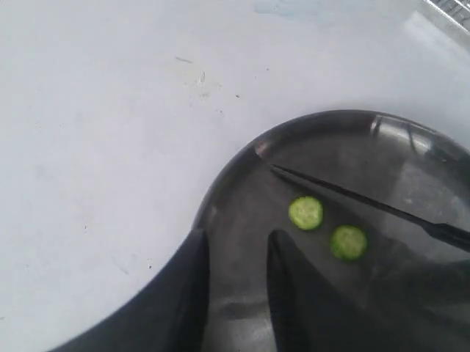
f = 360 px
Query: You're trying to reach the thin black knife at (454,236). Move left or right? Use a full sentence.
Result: For alignment with the thin black knife at (454,236), the direction of travel is right.
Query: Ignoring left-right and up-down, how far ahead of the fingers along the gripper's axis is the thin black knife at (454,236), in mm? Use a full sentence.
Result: The fingertips would come level with the thin black knife at (454,236) after a forward move of 128 millimetres.
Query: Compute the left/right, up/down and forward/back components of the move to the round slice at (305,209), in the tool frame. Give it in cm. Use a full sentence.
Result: Using the gripper's own axes, the move from the fingertips to the round slice at (305,209) is 5.0 centimetres right, 5.3 centimetres down and 13.1 centimetres forward.
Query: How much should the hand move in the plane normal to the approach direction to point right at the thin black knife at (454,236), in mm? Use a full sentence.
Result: In gripper coordinates, pointing the fingers straight at the thin black knife at (454,236) calls for a shift of 158 millimetres right and 73 millimetres down.
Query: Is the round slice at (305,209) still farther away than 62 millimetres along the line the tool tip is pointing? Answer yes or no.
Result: Yes
